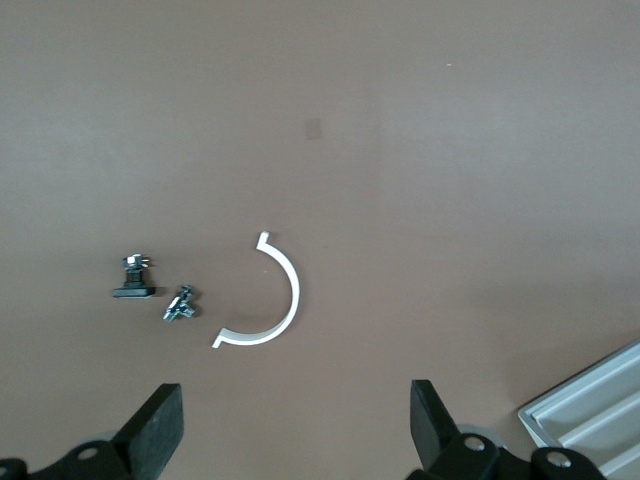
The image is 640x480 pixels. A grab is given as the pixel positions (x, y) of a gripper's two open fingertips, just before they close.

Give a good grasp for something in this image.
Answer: [[281, 308], [300, 315]]

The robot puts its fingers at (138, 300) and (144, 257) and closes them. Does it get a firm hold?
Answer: No

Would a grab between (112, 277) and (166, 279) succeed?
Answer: Yes

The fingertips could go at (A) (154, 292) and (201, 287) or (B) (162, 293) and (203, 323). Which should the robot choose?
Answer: B

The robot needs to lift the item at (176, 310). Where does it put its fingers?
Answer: [[168, 296], [200, 314]]

